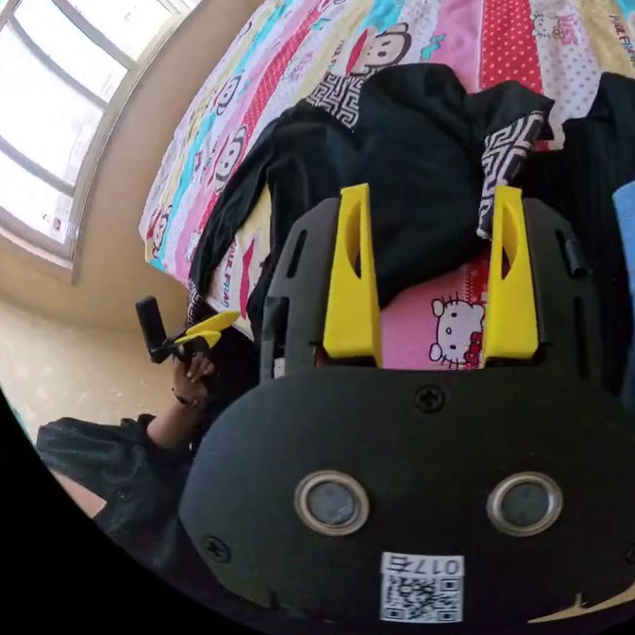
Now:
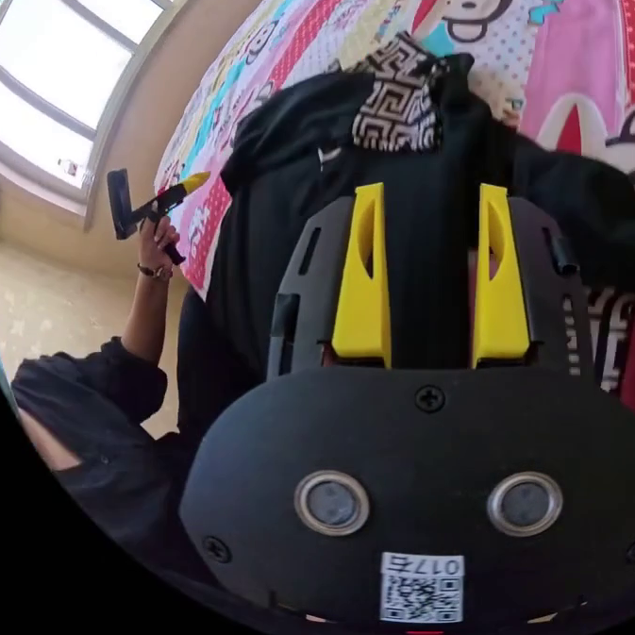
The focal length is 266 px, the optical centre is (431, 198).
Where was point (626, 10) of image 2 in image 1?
[484, 36]
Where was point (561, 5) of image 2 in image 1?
[442, 42]
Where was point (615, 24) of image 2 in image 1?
[476, 48]
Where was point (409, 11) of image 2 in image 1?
[342, 63]
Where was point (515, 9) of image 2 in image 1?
[412, 51]
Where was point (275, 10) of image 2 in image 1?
[235, 67]
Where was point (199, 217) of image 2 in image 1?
[194, 241]
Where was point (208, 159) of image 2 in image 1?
[195, 195]
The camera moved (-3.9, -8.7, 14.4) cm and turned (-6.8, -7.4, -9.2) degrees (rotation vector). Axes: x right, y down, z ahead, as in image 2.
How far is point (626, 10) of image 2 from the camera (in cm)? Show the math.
Same point in image 1: (484, 36)
Lens distortion: too large to triangulate
Depth by eye ≈ 22.0 cm
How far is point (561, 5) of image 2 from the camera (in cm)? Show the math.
Same point in image 1: (442, 42)
Lens distortion: too large to triangulate
Depth by eye ≈ 26.3 cm
